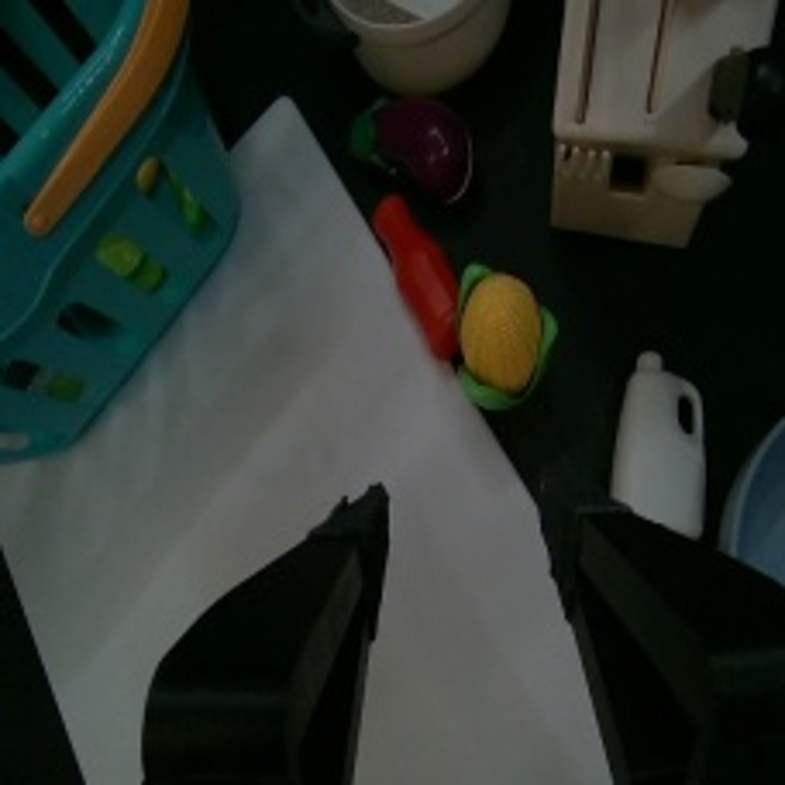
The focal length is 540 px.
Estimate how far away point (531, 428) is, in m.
0.258
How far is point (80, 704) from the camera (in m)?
0.279
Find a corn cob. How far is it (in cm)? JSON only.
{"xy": [507, 335], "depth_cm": 20.9}
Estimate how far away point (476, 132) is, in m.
0.288
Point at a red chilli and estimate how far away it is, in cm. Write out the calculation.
Position in the image: (421, 280)
Edge pixels: (400, 288), (449, 264)
Size in the image = √((449 − 400)² + (288 − 264)²) = 55 px
True size ≈ 2.5 cm
Depth = focal length × true size / size in the image = 540 × 2.5 / 55 = 24.5 cm
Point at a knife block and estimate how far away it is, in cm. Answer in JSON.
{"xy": [652, 122], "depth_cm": 17.7}
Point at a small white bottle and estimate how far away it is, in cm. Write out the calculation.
Position in the image: (659, 452)
Edge pixels: (618, 445), (704, 445)
Size in the image = 704 − 618 = 86 px
True size ≈ 3.7 cm
Depth = focal length × true size / size in the image = 540 × 3.7 / 86 = 23.2 cm
